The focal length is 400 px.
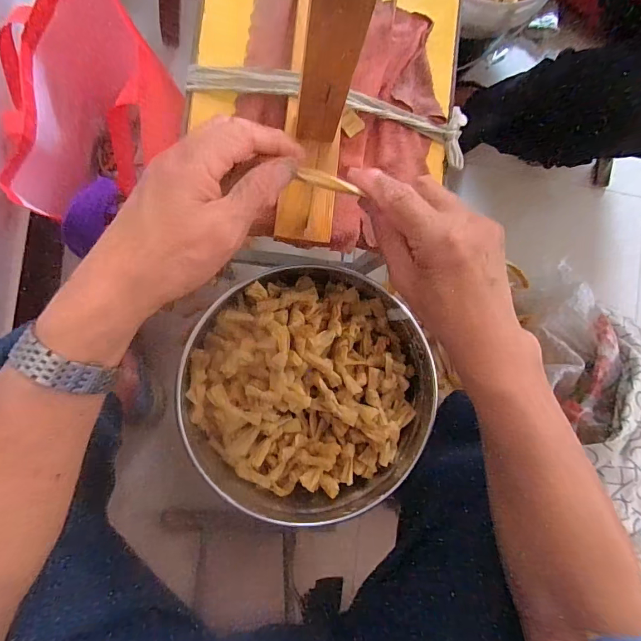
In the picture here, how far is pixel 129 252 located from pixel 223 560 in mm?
663

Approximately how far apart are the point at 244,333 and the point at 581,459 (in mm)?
331

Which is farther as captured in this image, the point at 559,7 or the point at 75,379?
the point at 559,7

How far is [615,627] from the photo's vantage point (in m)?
0.256

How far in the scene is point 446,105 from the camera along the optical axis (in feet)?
1.227

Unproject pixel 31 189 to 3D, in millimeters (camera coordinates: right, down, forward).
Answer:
(-368, -166, 511)

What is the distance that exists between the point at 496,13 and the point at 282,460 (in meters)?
0.712

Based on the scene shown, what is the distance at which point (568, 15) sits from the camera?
0.847 meters

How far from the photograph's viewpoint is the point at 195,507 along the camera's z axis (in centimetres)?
69.9

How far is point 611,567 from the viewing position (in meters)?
0.261

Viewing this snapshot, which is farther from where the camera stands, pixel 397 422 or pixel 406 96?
pixel 397 422

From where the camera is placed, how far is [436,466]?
0.473 metres

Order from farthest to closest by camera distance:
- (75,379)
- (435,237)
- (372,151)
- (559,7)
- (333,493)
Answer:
1. (559,7)
2. (333,493)
3. (372,151)
4. (435,237)
5. (75,379)

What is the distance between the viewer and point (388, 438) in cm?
48.6

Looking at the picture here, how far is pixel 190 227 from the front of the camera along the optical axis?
0.693ft

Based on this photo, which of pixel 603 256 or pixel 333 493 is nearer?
pixel 333 493

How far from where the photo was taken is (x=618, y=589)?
0.260 m

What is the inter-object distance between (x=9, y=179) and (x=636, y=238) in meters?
1.147

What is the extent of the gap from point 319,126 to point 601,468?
0.590 metres

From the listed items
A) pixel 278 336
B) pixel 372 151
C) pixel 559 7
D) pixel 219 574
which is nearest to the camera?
pixel 372 151

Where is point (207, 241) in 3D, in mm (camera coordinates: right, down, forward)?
(-61, -43, 218)

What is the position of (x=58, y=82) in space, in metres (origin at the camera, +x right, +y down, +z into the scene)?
(-0.325, -0.296, 0.499)

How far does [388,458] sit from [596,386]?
0.354 m
